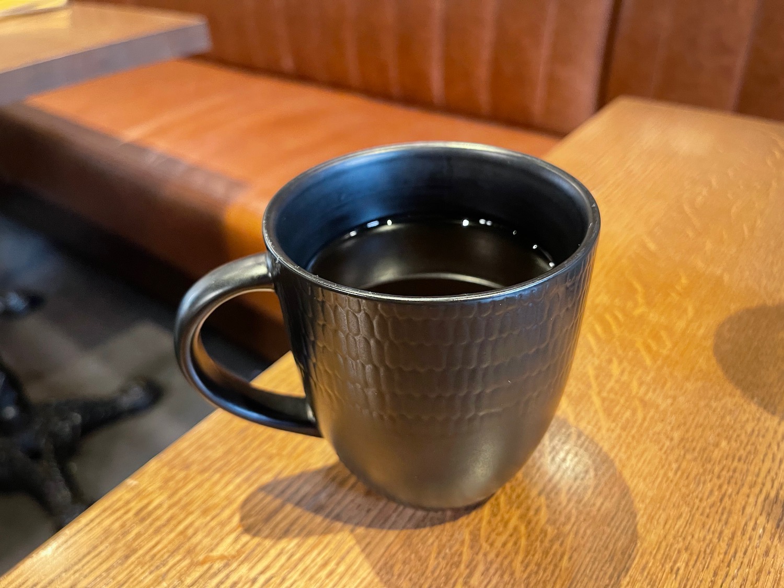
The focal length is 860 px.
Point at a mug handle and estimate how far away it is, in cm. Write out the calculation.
Position in the image: (219, 376)
Edges: (204, 277), (263, 424)
Apparent size = √((263 - 204)² + (424 - 277)²) = 158 px
True size ≈ 4.6 cm
Depth = focal length · true size / apparent size = 860 · 4.6 / 158 = 25.0 cm
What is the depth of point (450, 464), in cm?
23.2
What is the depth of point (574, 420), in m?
0.298
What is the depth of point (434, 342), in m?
0.202
